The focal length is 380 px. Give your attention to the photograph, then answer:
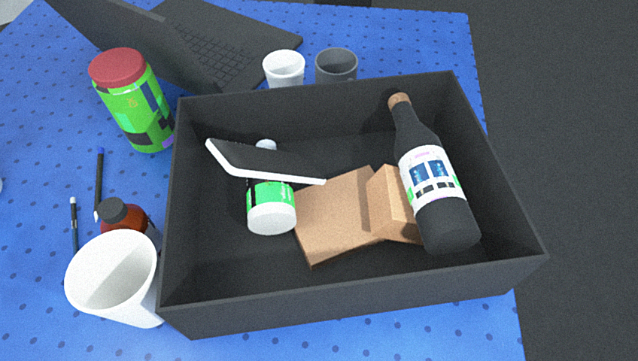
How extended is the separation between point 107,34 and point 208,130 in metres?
0.27

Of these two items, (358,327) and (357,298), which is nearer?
(357,298)

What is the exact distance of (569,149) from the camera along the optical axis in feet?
6.03

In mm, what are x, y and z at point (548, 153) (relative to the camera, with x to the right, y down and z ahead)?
(1112, -133, 1825)

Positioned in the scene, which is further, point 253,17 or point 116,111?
point 253,17

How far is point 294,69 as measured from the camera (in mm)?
654

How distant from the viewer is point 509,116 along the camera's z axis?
1968mm

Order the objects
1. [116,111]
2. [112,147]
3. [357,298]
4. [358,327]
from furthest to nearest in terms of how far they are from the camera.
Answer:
[112,147], [116,111], [358,327], [357,298]

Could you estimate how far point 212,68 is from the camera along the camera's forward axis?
28.92 inches

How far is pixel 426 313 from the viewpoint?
1.557 ft

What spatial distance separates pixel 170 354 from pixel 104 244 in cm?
15.2

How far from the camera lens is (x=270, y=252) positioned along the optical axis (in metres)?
0.52

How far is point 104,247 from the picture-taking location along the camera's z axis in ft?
1.39

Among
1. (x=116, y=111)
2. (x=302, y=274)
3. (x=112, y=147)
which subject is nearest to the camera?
(x=302, y=274)

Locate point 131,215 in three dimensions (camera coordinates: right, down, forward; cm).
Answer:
(-22.5, 4.2, 45.2)

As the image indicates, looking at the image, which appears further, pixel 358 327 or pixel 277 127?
pixel 277 127

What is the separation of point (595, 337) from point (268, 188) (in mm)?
1464

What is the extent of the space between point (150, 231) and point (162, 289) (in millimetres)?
128

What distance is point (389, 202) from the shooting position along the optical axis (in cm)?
46.0

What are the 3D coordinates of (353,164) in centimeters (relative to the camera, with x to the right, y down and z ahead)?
(5.5, -2.6, 60.7)

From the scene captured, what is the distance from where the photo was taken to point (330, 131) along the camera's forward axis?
0.63 metres

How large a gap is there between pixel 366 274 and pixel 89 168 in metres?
0.47

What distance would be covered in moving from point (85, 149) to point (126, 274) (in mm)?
283
